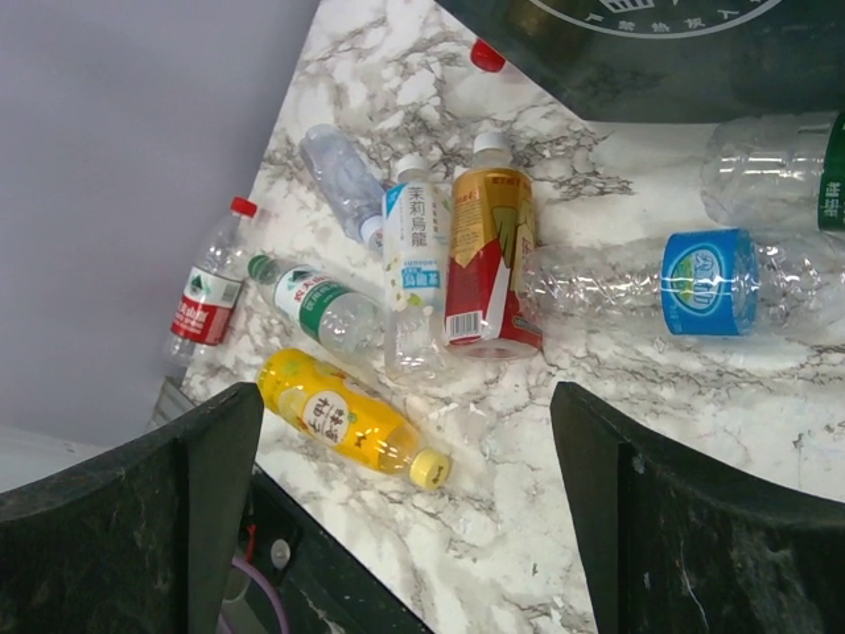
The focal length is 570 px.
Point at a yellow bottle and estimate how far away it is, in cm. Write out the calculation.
Pixel: (310, 392)
Opposite edges: (336, 451), (371, 395)
Size in pixels = sqrt((371 - 336)^2 + (451 - 395)^2) = 66 px
Actual size ≈ 5.7 cm
Depth = focal length * actual size / size in pixels = 570 * 5.7 / 66 = 49.2 cm
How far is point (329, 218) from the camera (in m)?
0.665
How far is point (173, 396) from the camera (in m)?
0.818
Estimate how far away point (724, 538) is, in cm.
6.3
